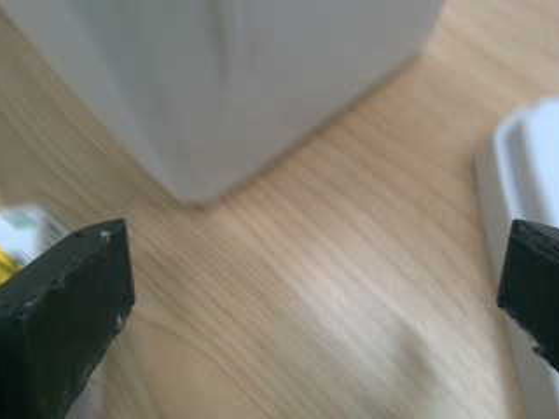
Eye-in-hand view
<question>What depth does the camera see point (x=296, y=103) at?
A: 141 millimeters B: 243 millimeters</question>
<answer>A: 141 millimeters</answer>
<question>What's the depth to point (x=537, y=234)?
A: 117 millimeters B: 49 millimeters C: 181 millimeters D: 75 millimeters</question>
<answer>D: 75 millimeters</answer>
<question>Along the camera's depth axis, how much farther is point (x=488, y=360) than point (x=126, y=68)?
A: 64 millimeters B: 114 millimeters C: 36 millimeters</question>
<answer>C: 36 millimeters</answer>
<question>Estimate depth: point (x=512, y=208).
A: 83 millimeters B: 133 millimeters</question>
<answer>B: 133 millimeters</answer>
